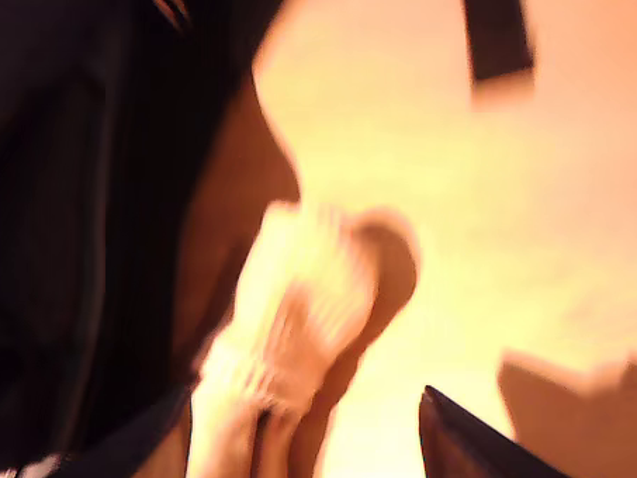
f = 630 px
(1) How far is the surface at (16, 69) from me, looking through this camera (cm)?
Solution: 26.6 cm from the camera.
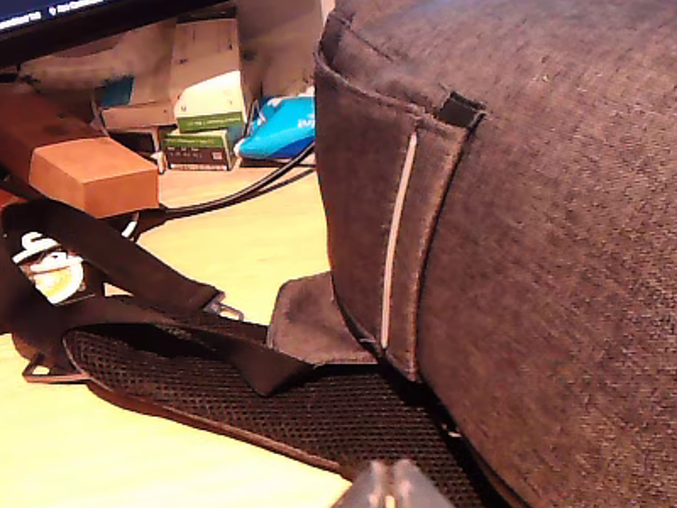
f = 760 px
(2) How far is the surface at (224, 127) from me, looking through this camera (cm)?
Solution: 58.9 cm from the camera.
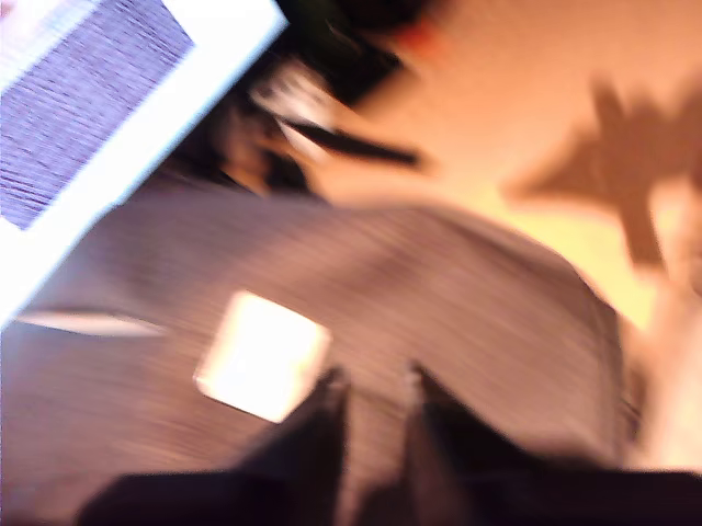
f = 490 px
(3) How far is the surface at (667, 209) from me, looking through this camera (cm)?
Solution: 40.3 cm from the camera.
